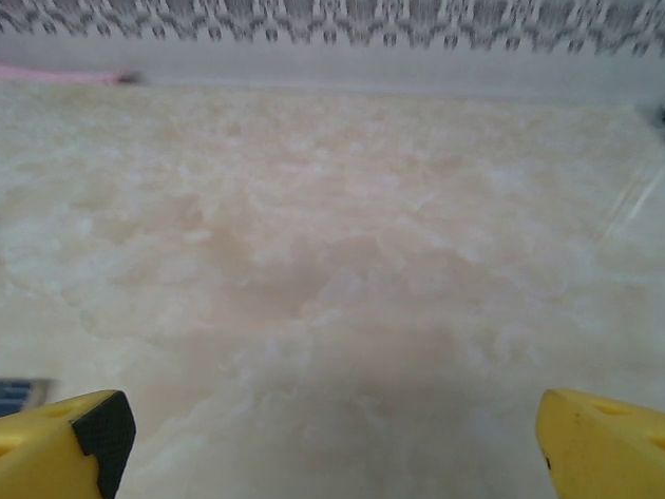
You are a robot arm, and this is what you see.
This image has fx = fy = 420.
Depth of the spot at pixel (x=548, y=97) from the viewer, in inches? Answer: Looks like 16.6 in.
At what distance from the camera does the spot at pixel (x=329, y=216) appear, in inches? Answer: Looks like 11.3 in.
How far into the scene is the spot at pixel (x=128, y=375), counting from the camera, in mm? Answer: Around 205 mm.
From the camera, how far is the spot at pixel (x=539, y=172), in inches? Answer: I'd estimate 12.7 in.
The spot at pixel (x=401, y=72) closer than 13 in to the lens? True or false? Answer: false
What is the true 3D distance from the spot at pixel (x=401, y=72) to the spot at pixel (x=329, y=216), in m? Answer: It comes to 0.228 m.
